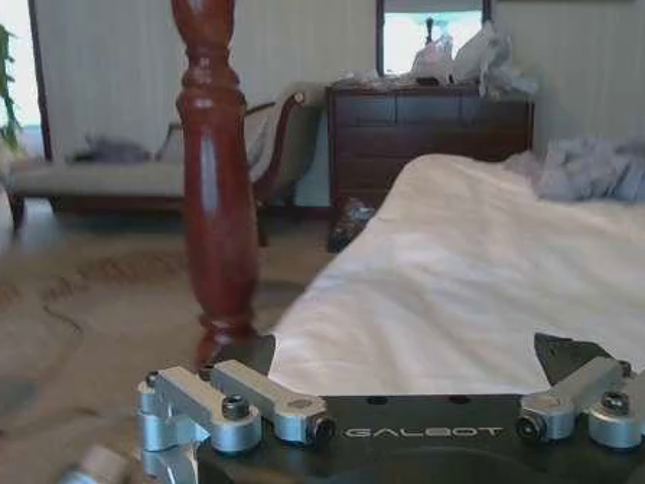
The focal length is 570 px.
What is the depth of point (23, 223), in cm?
361.0
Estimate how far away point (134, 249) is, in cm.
308.6
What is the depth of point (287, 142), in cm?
308.5
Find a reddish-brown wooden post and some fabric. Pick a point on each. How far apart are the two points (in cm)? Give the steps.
Reddish-brown wooden post: pixel (221, 233), depth ≈ 73.6 cm
Fabric: pixel (433, 305), depth ≈ 57.8 cm
Offset across the image ≈ 26.7 cm
Depth offset = 73.6 - 57.8 = 15.8 cm
Total distance = √(offset across the image² + depth offset²) = √(26.7² + 15.8²) = 31.0 cm
